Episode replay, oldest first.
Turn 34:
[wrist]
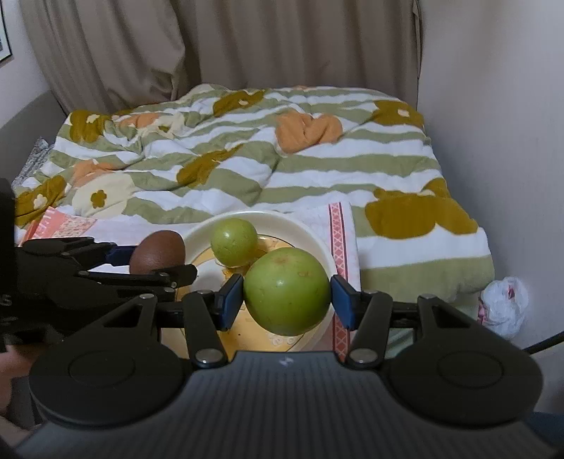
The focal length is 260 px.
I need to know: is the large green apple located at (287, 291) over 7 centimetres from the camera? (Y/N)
Y
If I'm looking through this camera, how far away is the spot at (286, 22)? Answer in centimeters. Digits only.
98.7
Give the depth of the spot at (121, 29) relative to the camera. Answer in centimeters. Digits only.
88.2
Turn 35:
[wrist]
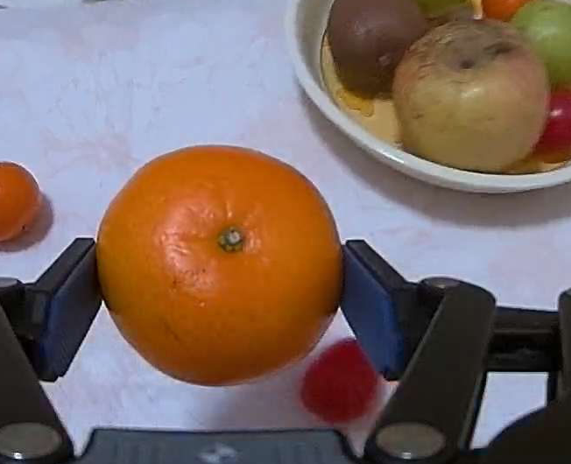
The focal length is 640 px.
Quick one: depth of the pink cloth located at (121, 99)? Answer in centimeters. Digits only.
34.0
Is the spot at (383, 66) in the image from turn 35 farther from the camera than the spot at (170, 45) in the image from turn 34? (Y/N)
N
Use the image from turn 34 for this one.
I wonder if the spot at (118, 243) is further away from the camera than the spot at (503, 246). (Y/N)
N
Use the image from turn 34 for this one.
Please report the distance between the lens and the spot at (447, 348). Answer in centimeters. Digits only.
5.2
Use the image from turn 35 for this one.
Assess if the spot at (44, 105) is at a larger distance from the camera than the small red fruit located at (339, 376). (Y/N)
Y
